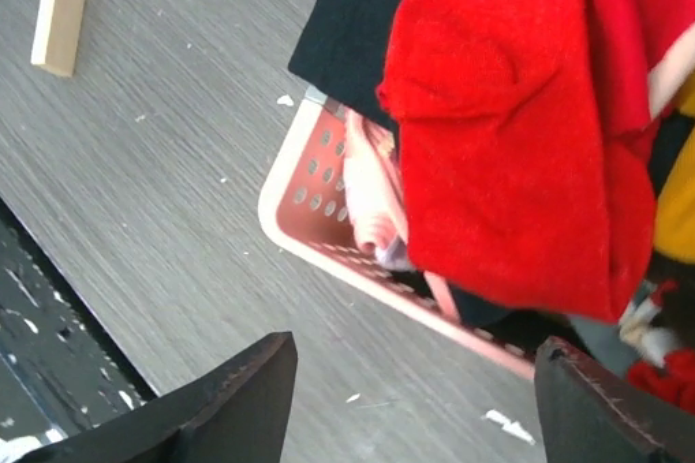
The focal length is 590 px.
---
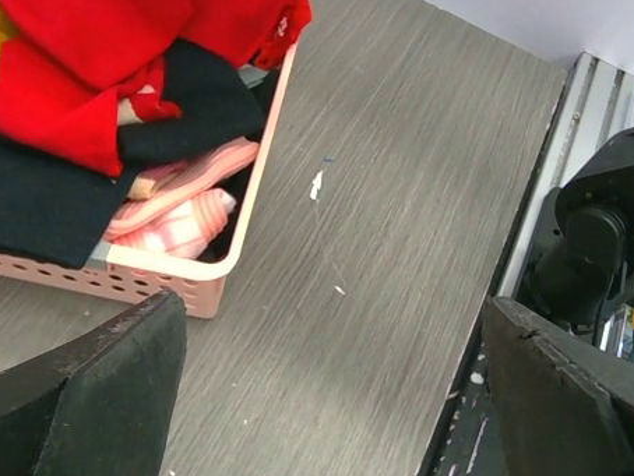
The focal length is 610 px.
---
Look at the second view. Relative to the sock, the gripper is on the right.
